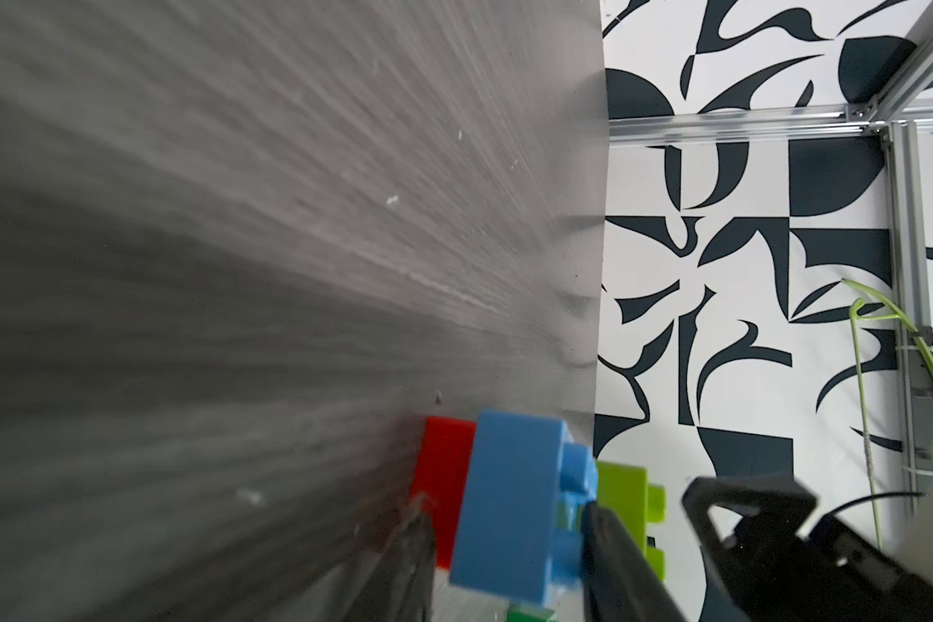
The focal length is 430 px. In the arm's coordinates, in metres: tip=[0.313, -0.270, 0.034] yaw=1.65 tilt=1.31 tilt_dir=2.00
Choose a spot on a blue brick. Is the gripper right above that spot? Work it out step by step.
Blue brick: pixel (509, 508)
Where the gripper would land: (453, 526)
Gap right in the image: about -0.008 m, ignoring height (the point only appears right of the landing spot because of the viewpoint)
Gap up in the image: about 0.012 m
Image right, in the arm's axes = (cos(yaw), sin(yaw)) = (cos(1.65), sin(1.65)) = (-0.079, 0.997)
Image up, in the arm's axes = (-sin(yaw), cos(yaw)) = (-0.997, -0.079)
Move = gap right * image right + gap up * image up = -0.008 * (-0.079, 0.997) + 0.012 * (-0.997, -0.079) = (-0.011, -0.009) m
Target = tip + move = (0.313, -0.270) + (-0.011, -0.009) = (0.302, -0.279) m
Length of the move = sqrt((-0.011)^2 + (-0.009)^2) = 0.014 m
Lined up (within 0.02 m)? 0.014 < 0.02, so yes
